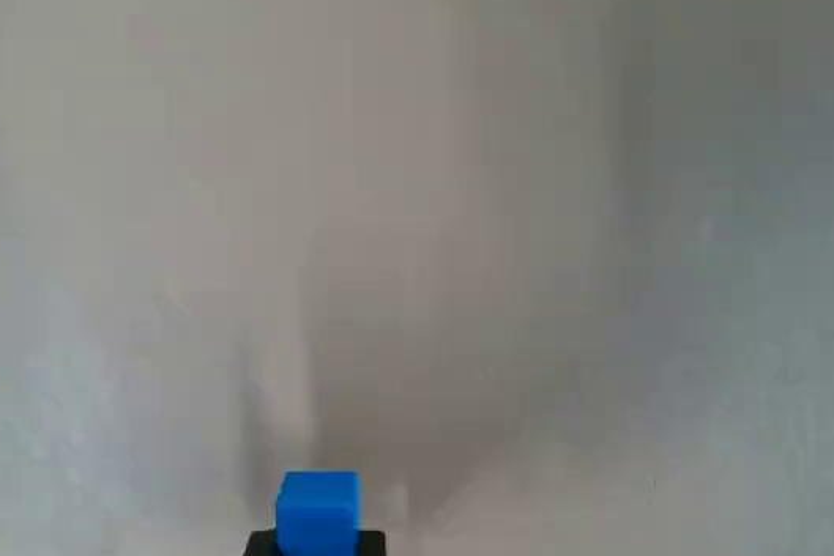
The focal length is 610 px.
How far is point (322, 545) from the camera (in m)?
0.143
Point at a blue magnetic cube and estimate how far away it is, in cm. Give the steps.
Position in the image: (319, 515)
Endpoints: (276, 524), (360, 524)
Size in pixels = 360 - 276 = 84 px
Real size: about 1.9 cm
Depth = focal length * real size / size in pixels = 610 * 1.9 / 84 = 13.8 cm
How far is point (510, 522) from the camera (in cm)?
18.9
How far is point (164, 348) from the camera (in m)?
0.183
